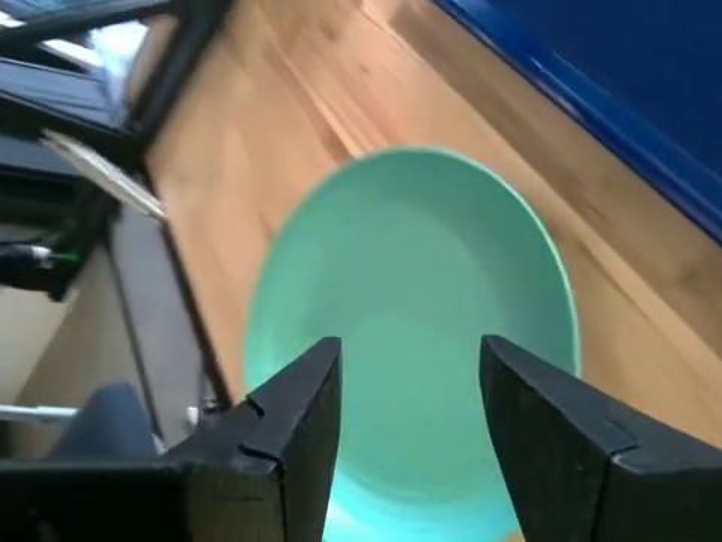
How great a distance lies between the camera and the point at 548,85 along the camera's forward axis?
267 millimetres

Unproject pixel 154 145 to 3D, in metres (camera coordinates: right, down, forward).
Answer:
(-0.266, -0.162, 0.631)

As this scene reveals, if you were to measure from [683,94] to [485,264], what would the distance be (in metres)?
0.132

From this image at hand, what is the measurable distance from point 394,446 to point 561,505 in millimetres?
263

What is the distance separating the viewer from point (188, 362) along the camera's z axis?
50.6 centimetres

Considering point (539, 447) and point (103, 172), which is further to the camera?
point (103, 172)

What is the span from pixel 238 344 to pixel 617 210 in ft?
1.089

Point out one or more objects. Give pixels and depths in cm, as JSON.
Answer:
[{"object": "plate", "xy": [406, 318], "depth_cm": 32.8}]

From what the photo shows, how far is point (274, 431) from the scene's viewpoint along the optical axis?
6.4 centimetres

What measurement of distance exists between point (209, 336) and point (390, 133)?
10.55 inches

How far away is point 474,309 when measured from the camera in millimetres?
296

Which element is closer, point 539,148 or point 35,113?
point 539,148

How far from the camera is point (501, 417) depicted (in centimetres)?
9.2

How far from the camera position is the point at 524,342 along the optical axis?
271 mm

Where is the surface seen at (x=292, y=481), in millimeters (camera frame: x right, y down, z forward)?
(-9, 26, 61)

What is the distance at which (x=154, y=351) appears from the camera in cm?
55.4

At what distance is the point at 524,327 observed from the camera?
27.1 centimetres

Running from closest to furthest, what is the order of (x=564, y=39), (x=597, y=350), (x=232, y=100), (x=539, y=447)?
(x=539, y=447)
(x=597, y=350)
(x=564, y=39)
(x=232, y=100)
